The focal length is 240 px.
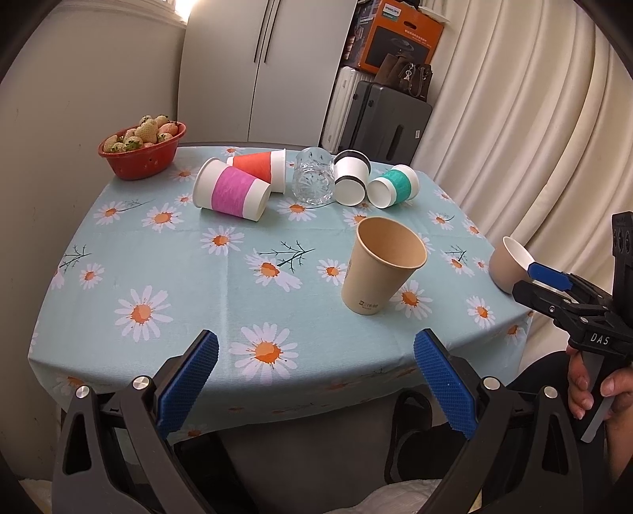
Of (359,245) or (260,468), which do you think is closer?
(359,245)

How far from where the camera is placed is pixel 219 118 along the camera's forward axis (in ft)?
4.280

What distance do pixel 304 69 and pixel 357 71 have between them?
34.0 cm

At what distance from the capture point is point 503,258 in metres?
0.330

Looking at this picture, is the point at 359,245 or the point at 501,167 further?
the point at 501,167

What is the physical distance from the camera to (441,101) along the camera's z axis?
0.989 m

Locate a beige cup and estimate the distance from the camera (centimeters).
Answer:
(508, 265), 32.0 centimeters

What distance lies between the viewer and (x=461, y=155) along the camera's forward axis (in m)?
0.979

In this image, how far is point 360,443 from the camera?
1.615 feet

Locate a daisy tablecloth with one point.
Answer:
(178, 276)

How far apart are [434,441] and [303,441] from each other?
1.002 feet

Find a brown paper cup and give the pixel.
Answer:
(379,272)

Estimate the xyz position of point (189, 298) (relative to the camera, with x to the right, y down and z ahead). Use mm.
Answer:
(-131, 35, 224)

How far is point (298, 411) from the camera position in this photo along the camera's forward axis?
1.062ft

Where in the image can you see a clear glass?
(314, 182)

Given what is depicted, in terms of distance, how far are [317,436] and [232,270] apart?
0.481 meters

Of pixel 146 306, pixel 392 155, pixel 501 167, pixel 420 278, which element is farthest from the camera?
pixel 392 155

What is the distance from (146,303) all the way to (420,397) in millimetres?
686

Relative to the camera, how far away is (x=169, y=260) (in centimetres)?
24.9

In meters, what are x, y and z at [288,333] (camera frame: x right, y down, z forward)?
(-0.028, 0.066, 0.226)

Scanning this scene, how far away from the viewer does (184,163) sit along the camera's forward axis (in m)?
0.410
